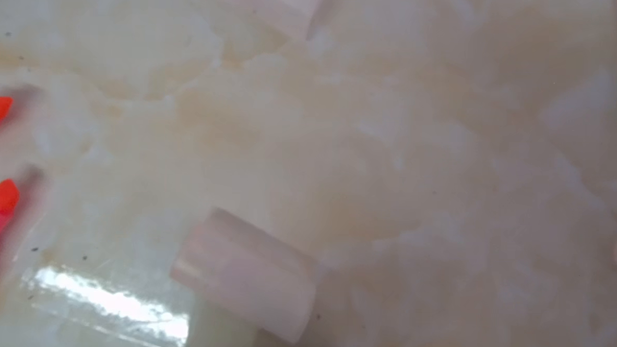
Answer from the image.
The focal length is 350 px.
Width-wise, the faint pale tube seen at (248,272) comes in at 0.9 inches.
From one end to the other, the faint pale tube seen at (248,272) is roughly 1.6 inches.
